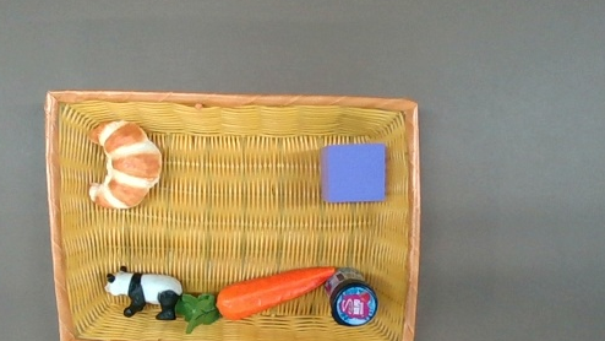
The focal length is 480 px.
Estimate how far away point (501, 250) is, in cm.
57.6
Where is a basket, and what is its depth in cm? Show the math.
Pixel: (234, 211)
Edges: (50, 220), (417, 229)
Apparent size = √((417 − 50)² + (229 − 220)²) = 367 px
Real size ≈ 39.6 cm
Depth = focal length × real size ÷ apparent size = 480 × 39.6 ÷ 367 = 51.8 cm
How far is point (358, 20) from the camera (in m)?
0.547
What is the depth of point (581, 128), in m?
0.559
